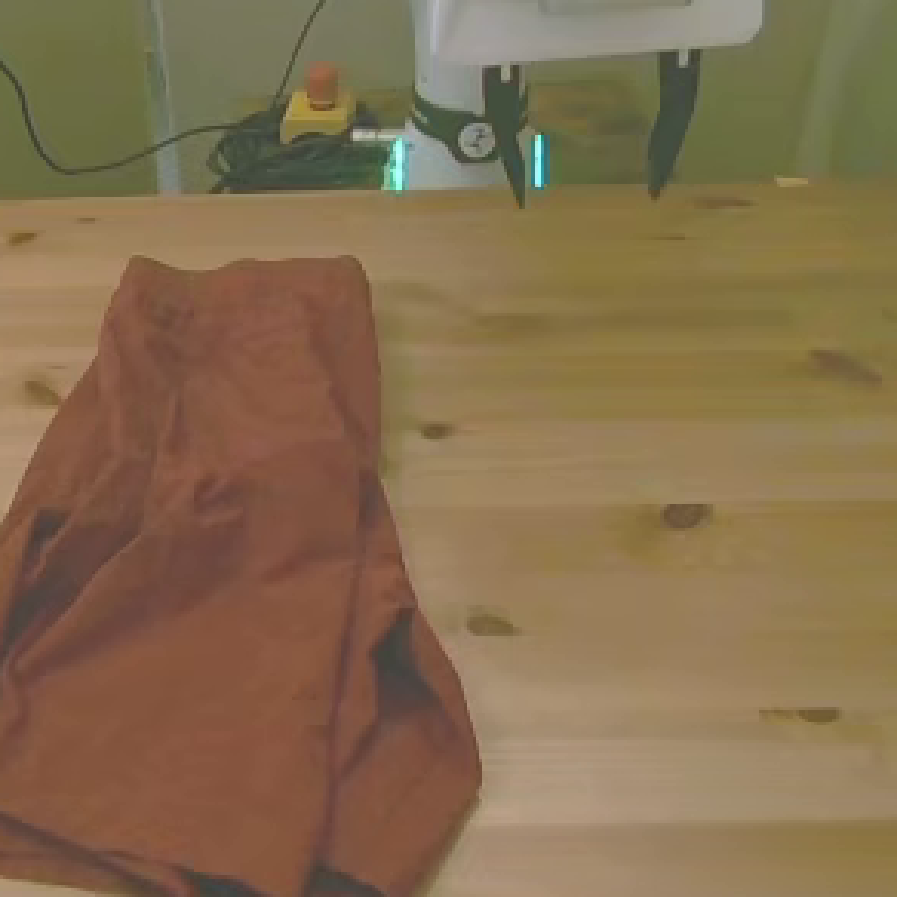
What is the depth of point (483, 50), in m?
0.720
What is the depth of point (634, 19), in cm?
71.1
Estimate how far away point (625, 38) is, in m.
0.716
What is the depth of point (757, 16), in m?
0.709
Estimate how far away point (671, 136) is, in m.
0.752
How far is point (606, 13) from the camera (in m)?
0.709
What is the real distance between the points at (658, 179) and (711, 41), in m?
0.093
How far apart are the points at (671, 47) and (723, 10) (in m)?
0.035
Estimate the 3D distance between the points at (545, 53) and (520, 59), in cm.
1.5
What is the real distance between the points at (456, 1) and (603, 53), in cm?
9.6
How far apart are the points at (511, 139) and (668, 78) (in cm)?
10.0
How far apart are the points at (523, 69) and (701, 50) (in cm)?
10.7
